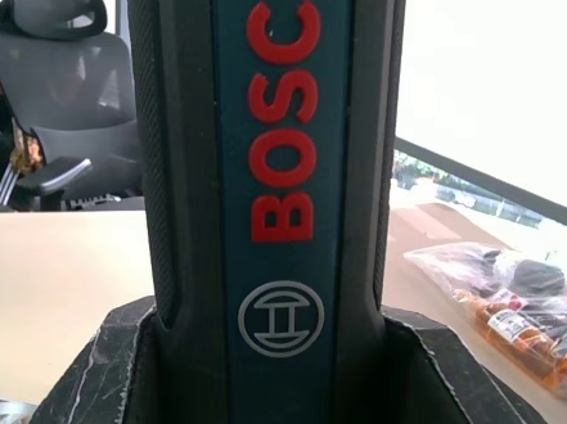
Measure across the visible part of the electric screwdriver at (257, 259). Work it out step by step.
Real span ≈ 3.2 cm
Edge pixels: (152, 259), (382, 259)
Apparent span = 382 − 152 = 230 px
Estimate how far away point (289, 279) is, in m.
0.066
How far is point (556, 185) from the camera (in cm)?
81.2
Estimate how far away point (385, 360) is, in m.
0.080
